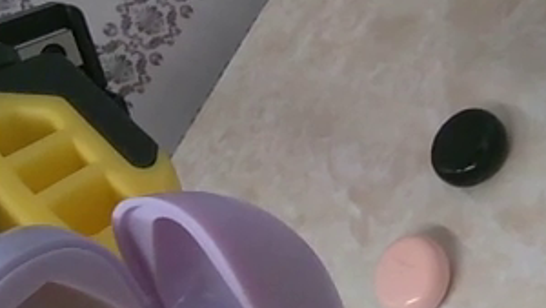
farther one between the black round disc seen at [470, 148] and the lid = black round disc
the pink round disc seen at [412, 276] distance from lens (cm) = 39.9
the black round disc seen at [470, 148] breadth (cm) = 4.9
